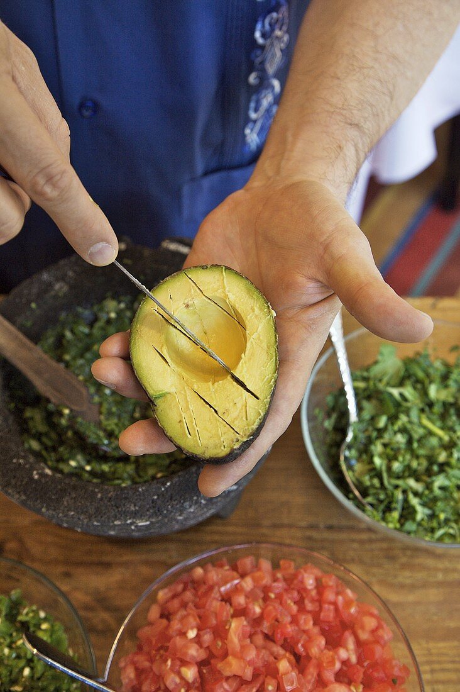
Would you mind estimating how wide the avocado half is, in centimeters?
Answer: ~7.2 centimetres.
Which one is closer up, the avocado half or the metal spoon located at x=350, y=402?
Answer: The avocado half.
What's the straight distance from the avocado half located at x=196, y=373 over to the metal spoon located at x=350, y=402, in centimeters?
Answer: ~13.0 centimetres.
